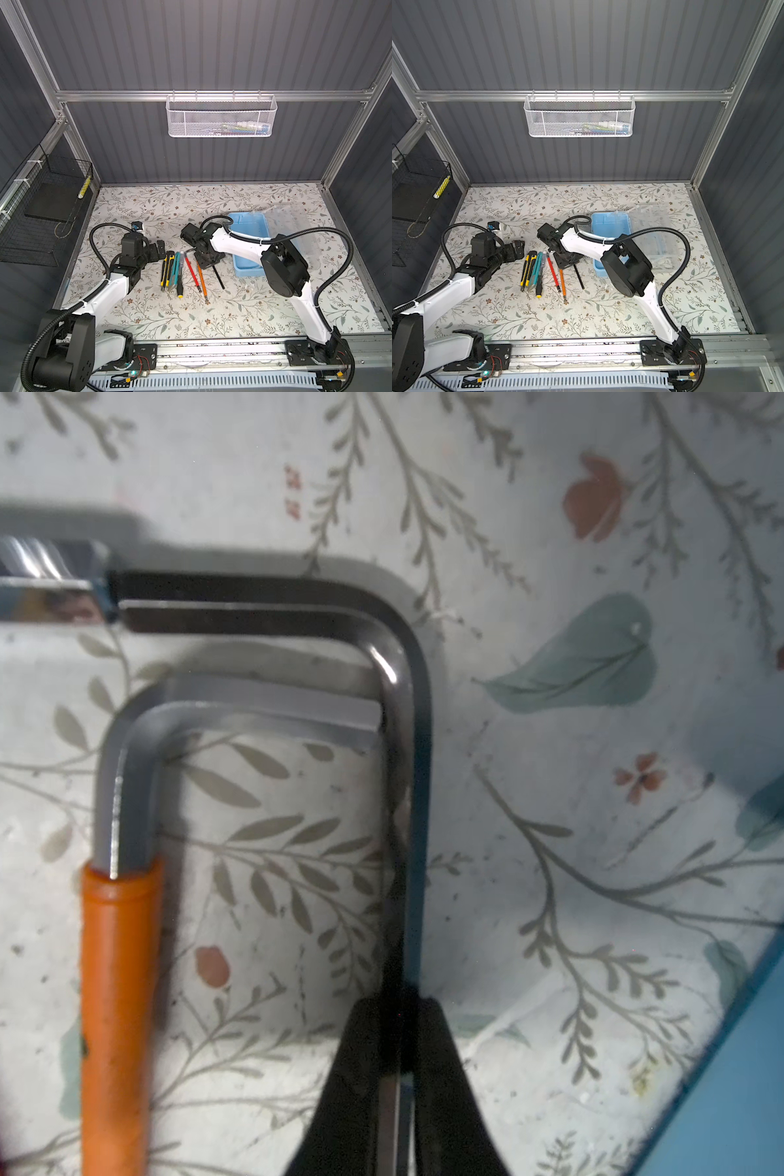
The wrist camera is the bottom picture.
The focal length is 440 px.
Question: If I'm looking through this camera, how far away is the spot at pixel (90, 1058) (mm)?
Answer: 78 millimeters

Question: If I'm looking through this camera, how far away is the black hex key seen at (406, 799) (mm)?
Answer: 78 millimeters

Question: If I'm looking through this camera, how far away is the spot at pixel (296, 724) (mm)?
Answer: 70 millimeters

